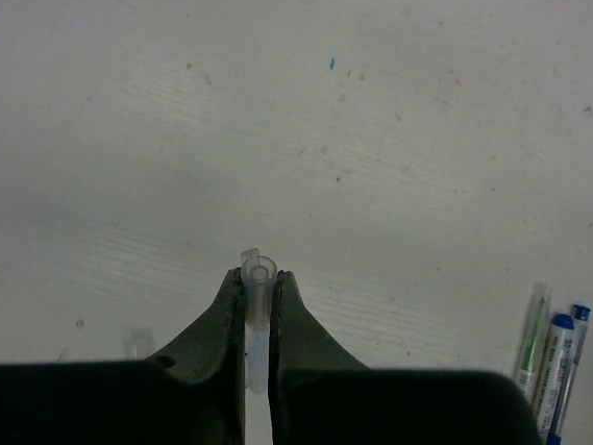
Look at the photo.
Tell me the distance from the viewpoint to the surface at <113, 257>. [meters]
Looks like 0.221 m.

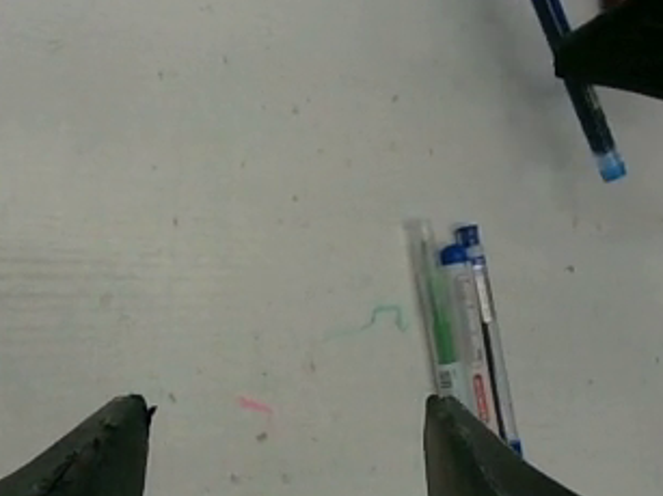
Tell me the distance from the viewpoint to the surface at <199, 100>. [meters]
Looks like 0.273 m.

